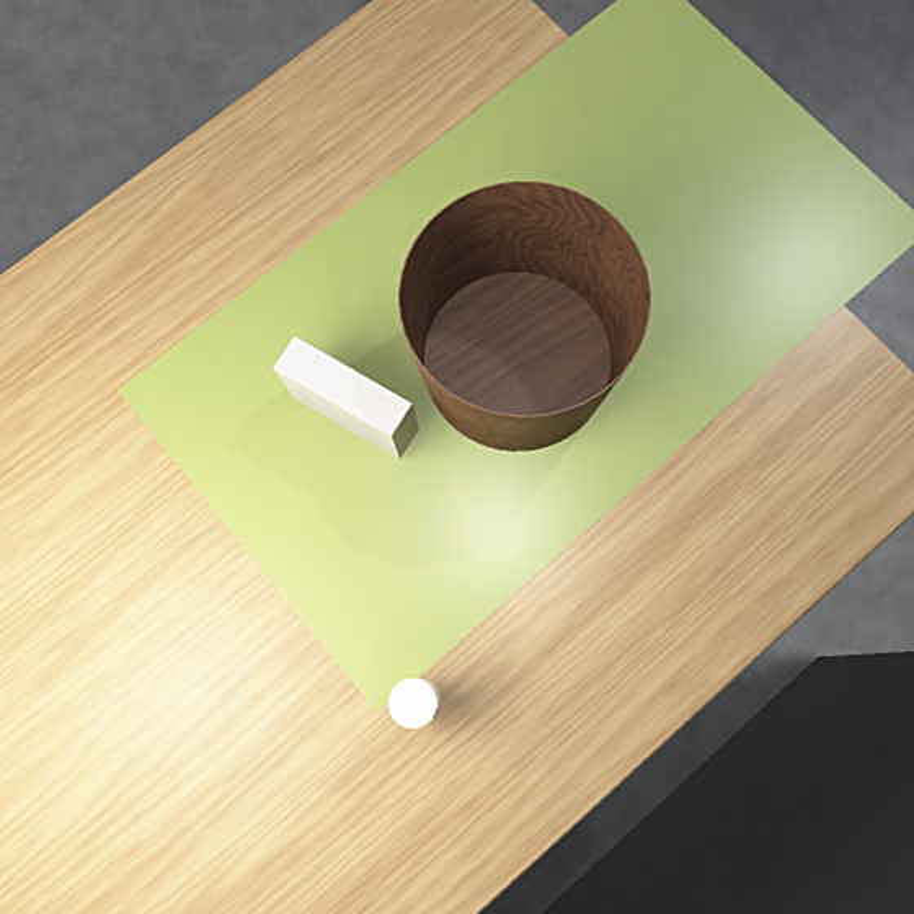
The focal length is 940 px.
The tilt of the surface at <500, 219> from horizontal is 86°.
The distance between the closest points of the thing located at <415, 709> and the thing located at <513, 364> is 18.5 cm.
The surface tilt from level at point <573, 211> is 86°.
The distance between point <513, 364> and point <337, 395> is 15.9 cm.
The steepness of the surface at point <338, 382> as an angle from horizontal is 0°.
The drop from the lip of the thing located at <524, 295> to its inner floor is 13.2 cm.
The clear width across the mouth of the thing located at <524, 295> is 17.2 cm.
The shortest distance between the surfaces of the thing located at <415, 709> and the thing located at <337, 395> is 17.5 cm.
